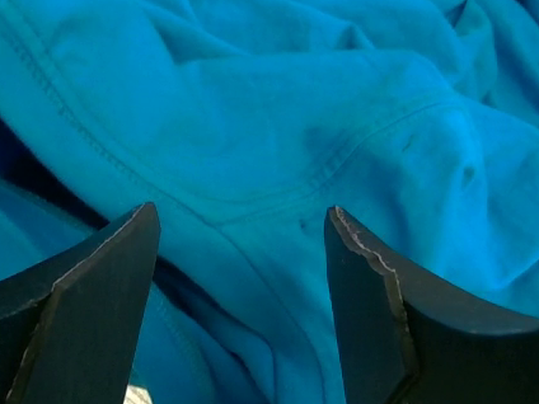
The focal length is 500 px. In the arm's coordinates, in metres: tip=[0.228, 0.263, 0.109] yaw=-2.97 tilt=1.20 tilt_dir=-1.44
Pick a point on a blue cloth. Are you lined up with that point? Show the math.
Blue cloth: at (440, 99)
Spot straight below the gripper: (236, 229)
Offset right in the image ≈ 0.072 m
Offset up in the image ≈ 0.049 m
Image right, in the arm's axes = (cos(yaw), sin(yaw)) = (cos(-2.97), sin(-2.97)) = (-0.985, -0.171)
Image up, in the arm's axes = (-sin(yaw), cos(yaw)) = (0.171, -0.985)
Move = offset right × image right + offset up × image up = 0.072 × (-0.985, -0.171) + 0.049 × (0.171, -0.985) = (-0.063, -0.061) m
Target = tip + move = (0.228, 0.263) + (-0.063, -0.061) = (0.165, 0.202) m
Length of the move = √((-0.063)² + (-0.061)²) = 0.088 m
Lined up (within 0.02 m)? 0.088 ≥ 0.02, so no
